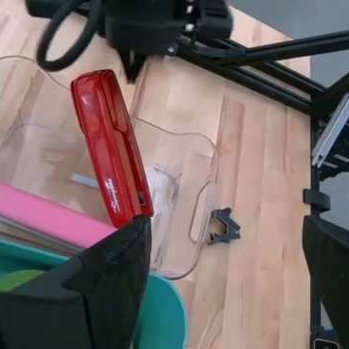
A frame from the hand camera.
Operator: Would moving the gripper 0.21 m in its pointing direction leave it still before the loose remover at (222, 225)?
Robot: yes
